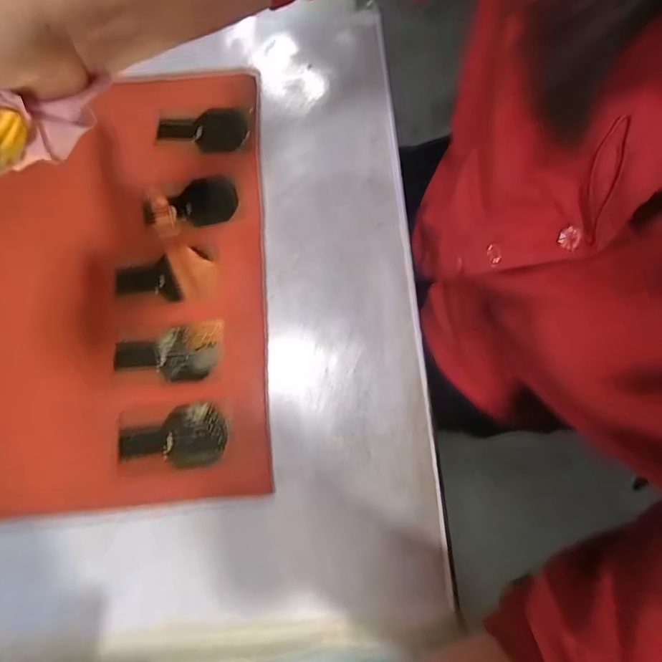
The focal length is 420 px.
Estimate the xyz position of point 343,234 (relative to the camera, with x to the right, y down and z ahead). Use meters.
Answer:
(0.011, -0.085, 0.369)

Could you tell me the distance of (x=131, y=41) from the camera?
0.211 m

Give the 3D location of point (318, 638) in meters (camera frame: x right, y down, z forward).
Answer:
(-0.009, 0.214, 0.291)

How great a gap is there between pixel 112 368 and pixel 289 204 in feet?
0.666

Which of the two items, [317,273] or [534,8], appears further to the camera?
[317,273]

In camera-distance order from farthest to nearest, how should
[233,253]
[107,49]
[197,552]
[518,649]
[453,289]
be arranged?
[453,289], [233,253], [197,552], [518,649], [107,49]

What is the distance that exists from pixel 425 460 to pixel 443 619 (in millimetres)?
107

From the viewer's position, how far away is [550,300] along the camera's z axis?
222mm

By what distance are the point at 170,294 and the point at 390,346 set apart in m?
0.187

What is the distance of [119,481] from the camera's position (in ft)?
1.014

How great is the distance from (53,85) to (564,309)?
0.264 meters

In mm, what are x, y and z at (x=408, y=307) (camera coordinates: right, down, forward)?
(64, -19, 347)

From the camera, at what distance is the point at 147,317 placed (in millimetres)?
342

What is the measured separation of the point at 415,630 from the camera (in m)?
0.293

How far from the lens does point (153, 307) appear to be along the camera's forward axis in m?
0.343

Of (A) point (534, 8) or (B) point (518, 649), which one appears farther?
(B) point (518, 649)

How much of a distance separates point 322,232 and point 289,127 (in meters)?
0.113

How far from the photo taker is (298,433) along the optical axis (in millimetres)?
325

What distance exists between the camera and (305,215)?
1.232 ft

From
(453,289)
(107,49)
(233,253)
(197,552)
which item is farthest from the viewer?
(453,289)

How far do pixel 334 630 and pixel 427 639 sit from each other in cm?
6.4

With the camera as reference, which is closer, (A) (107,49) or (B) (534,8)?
(B) (534,8)

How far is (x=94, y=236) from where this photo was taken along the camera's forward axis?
35.1cm
